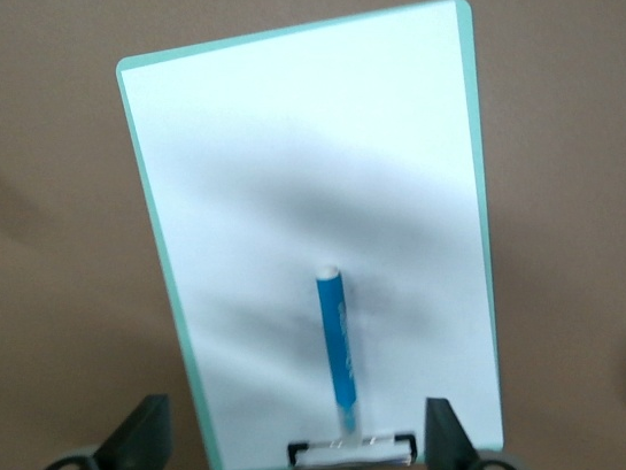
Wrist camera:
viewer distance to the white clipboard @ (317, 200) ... 29.2 cm
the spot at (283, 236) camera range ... 29.9 cm
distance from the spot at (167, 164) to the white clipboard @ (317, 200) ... 10.2 cm
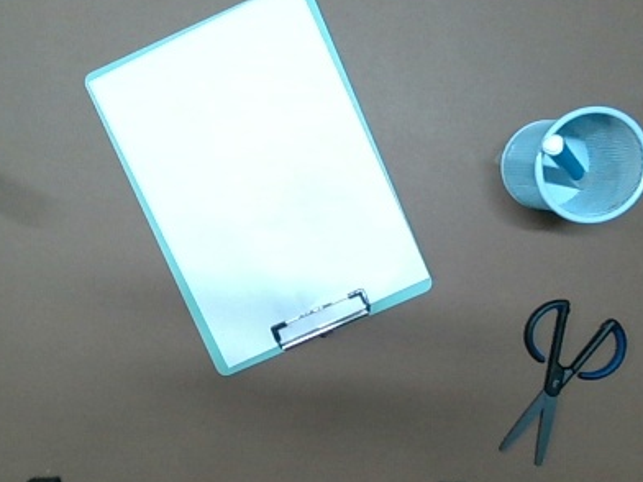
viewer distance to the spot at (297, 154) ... 58.9 cm
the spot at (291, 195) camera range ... 59.2 cm
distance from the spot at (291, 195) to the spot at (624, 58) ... 32.7 cm
